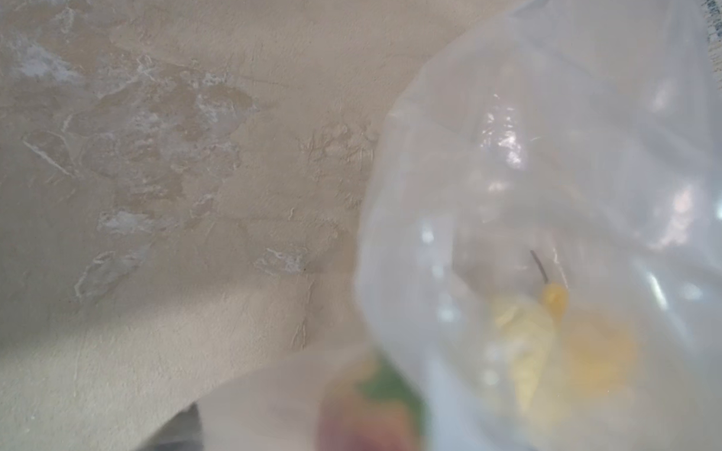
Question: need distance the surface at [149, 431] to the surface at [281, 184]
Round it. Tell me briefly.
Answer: 12 cm

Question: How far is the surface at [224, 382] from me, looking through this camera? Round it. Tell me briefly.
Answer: 18 cm, roughly.

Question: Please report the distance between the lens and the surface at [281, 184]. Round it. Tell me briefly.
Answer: Looks like 20 cm.

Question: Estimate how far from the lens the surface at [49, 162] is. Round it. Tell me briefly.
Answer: Depth: 16 cm.

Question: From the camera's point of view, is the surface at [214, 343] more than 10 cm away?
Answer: Yes

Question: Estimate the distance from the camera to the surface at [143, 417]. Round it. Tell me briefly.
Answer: About 16 cm from the camera.

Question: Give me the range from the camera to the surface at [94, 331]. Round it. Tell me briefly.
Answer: Its depth is about 16 cm.

